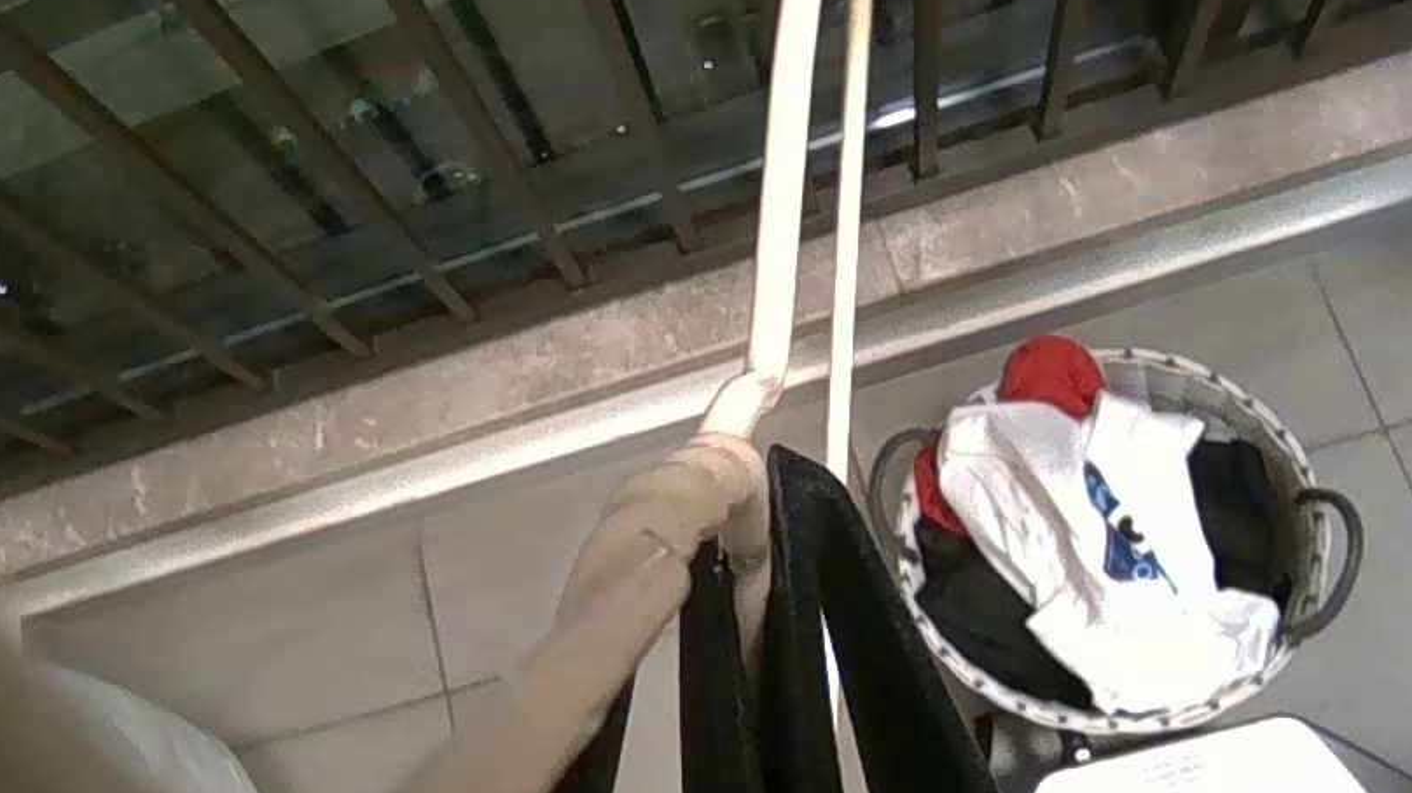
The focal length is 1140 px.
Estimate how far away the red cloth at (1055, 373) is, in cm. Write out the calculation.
Actual span ≈ 9.0 cm
Endpoints: (1005, 361), (1103, 386)
Apparent span = √((1103 - 1005)² + (386 - 361)²) = 101 px
Distance from the camera = focal length × actual span / apparent span = 1140 × 9.0 / 101 = 101.6 cm
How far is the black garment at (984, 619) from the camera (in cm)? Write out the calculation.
Actual span ≈ 19.2 cm
Endpoints: (919, 549), (1064, 704)
Apparent span = √((1064 - 919)² + (704 - 549)²) = 212 px
Distance from the camera = focal length × actual span / apparent span = 1140 × 19.2 / 212 = 103.2 cm
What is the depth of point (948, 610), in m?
1.044
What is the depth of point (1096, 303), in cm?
127.0
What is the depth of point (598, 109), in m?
1.036
